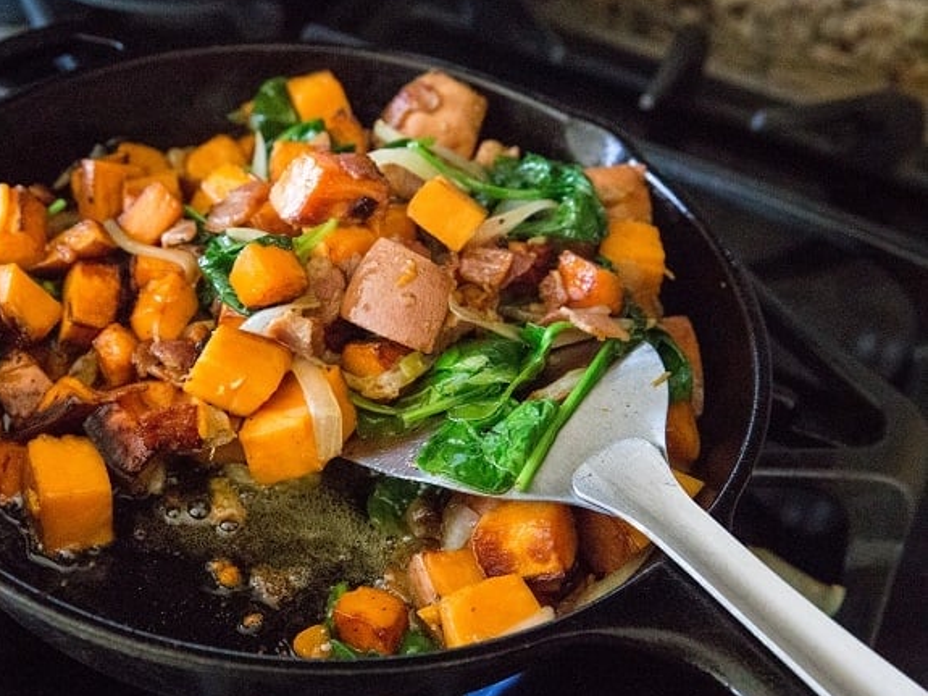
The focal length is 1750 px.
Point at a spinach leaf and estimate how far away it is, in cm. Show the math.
Location: (531, 186)
Endpoints: (394, 144), (606, 222)
Size in pixels = sqrt((606 - 394)^2 + (222 - 144)^2) = 226 px
Real size: about 7.0 cm
Depth = focal length * real size / size in pixels = 1750 * 7.0 / 226 = 54.2 cm
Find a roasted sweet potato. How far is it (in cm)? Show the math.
Location: (68, 493)
Endpoints: (54, 436), (81, 549)
Size in pixels = sqrt((81 - 54)^2 + (549 - 436)^2) = 116 px
Real size: about 3.2 cm
Depth = focal length * real size / size in pixels = 1750 * 3.2 / 116 = 48.3 cm
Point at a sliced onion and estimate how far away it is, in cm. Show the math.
Location: (321, 409)
Endpoints: (307, 359), (334, 456)
Size in pixels = sqrt((334 - 307)^2 + (456 - 359)^2) = 101 px
Real size: about 2.8 cm
Depth = focal length * real size / size in pixels = 1750 * 2.8 / 101 = 48.5 cm
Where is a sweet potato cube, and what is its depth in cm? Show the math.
Location: (330, 189)
Endpoints: (268, 194), (388, 186)
Size in pixels = sqrt((388 - 268)^2 + (194 - 186)^2) = 120 px
Real size: about 3.5 cm
Depth = focal length * real size / size in pixels = 1750 * 3.5 / 120 = 51.0 cm
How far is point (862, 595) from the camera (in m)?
0.503
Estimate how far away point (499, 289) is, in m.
0.522
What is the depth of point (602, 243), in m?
0.533
